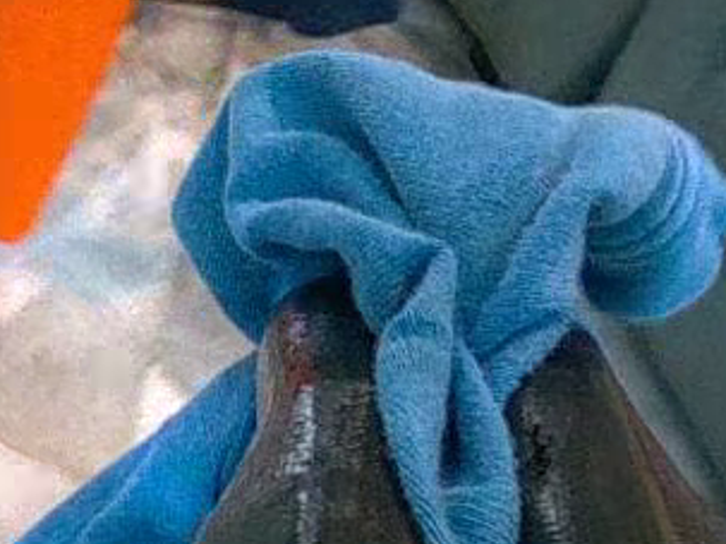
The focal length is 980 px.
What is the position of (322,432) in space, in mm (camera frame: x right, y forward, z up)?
(-3, 64, -11)

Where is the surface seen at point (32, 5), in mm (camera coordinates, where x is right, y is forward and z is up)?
(-230, 669, 185)

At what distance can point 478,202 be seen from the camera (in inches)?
3.26

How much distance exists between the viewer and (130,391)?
844 mm

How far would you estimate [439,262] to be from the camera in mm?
76

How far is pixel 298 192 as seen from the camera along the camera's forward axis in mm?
93

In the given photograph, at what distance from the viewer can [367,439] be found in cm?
6.4

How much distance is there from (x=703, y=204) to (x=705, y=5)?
3.330 ft

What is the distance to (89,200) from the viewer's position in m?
0.963

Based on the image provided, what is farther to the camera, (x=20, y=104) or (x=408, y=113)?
(x=20, y=104)

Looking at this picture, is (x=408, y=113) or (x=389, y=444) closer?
(x=389, y=444)

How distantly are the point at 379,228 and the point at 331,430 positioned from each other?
0.022 meters

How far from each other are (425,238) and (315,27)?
694 mm

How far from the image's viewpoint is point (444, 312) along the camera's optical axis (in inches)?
2.80

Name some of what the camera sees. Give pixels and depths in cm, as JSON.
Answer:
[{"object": "blue cloth", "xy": [454, 214], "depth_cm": 8.3}]

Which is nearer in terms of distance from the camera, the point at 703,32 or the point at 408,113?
the point at 408,113

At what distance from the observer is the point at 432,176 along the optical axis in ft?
0.280
